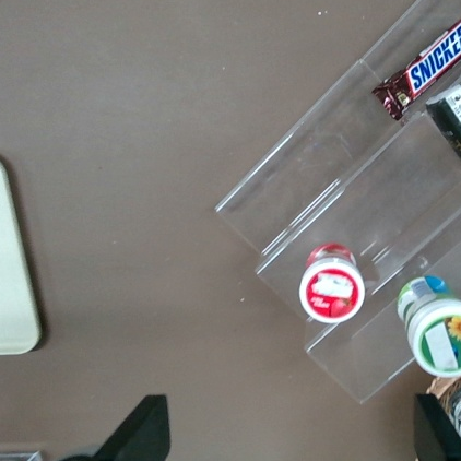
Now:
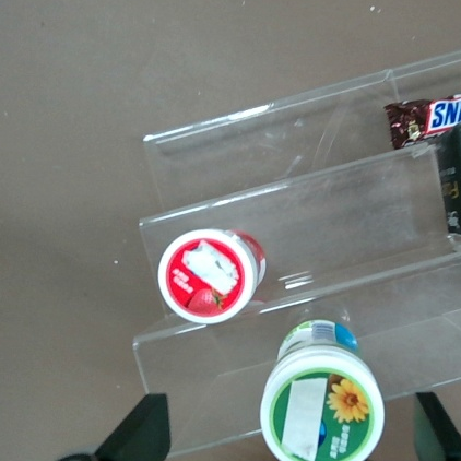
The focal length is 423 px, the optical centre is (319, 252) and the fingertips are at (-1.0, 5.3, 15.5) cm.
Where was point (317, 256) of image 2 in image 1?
[384, 232]
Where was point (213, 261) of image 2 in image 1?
[332, 282]
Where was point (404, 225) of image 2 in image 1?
[433, 178]
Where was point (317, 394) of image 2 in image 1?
[442, 333]
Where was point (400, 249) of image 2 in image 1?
[438, 197]
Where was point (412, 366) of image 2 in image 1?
out of view
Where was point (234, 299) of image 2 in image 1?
[356, 297]
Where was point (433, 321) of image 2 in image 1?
out of view
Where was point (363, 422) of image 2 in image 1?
out of view
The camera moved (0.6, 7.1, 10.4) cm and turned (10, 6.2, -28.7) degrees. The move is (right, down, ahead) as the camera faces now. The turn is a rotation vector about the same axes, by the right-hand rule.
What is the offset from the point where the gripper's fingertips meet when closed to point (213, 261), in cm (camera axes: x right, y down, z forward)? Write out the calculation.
Same point in image 1: (332, 282)
Lens distortion: small
Without the rotation = (332, 282) rotated by (-10, -6.2, 28.7) degrees = (253, 346)
Parallax in y = 346 - 261 = 85 px
Pixels from centre = 346 - 252 = 94 px
Depth = (focal length × move down - pixels from centre × move ahead) / parallax = (423 × 7.1 - 94 × 10.4) / 85 = (3003.3 - 977.6) / 85 = 2025.7 / 85 = 23.8 cm
Right of the camera = (x - centre x) × depth / focal length = (213 - 319) × 23.8 / 423 = -6.0 cm
Down from the camera = (y - centre y) × depth / focal length = (261 - 252) × 23.8 / 423 = 0.5 cm
Offset = (right, down, depth) - fingertips = (-6.0, 0.5, 23.8) - (-1.0, 5.3, 15.5) = (-5.0, -4.8, 8.3) cm
Would the fingertips close on that exact spot? no
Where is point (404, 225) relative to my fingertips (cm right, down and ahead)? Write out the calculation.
Same point in image 1: (433, 178)
Lens distortion: small
Without the rotation = (433, 178) rotated by (-10, -6.2, 28.7) degrees = (389, 301)
Parallax in y = 301 - 225 = 76 px
Pixels from centre = 301 - 252 = 49 px
Depth = (focal length × move down - pixels from centre × move ahead) / parallax = (423 × 7.1 - 49 × 10.4) / 76 = (3003.3 - 509.6) / 76 = 2493.7 / 76 = 32.8 cm
Right of the camera = (x - centre x) × depth / focal length = (404 - 319) × 32.8 / 423 = 6.6 cm
Down from the camera = (y - centre y) × depth / focal length = (225 - 252) × 32.8 / 423 = -2.1 cm
Offset = (right, down, depth) - fingertips = (6.6, -2.1, 32.8) - (-1.0, 5.3, 15.5) = (7.6, -7.4, 17.3) cm
Would the fingertips close on that exact spot? no
